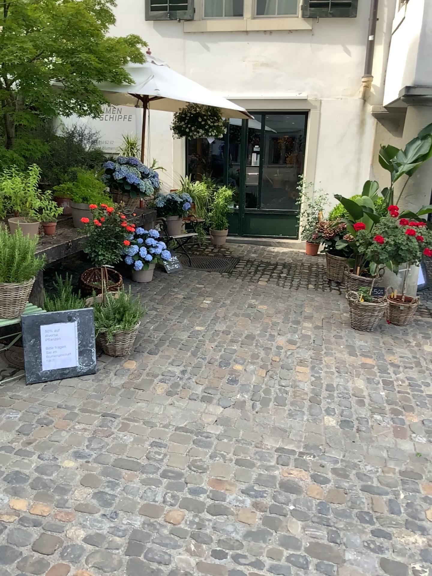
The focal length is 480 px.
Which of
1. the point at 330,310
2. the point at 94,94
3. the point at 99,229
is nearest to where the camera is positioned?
the point at 99,229

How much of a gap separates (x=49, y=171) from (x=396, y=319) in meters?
3.55

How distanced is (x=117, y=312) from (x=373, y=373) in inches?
77.2

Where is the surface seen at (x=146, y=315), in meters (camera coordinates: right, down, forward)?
(-0.63, 0.31, 4.39)

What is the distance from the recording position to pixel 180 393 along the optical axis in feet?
10.2

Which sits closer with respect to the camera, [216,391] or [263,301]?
[216,391]

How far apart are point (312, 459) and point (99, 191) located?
9.64 ft

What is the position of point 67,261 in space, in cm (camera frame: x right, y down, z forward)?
(-120, -17, 389)

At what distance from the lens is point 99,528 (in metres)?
1.94

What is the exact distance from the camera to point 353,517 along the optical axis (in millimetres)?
2115

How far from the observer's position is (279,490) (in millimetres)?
2252

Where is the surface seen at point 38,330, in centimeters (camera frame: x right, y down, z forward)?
(-114, 32, 308)

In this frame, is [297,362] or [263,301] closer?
[297,362]

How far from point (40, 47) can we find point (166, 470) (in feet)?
9.62

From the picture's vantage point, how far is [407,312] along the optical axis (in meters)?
4.65

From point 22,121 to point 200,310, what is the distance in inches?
87.1

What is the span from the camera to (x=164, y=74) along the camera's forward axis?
4977 mm

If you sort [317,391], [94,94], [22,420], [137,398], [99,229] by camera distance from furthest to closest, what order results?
[94,94]
[99,229]
[317,391]
[137,398]
[22,420]

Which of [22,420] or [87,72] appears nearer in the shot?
[22,420]

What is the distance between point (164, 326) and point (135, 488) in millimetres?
2054

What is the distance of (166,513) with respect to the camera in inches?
80.7

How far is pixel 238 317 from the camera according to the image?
4480mm

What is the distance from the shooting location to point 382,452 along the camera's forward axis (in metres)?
2.63
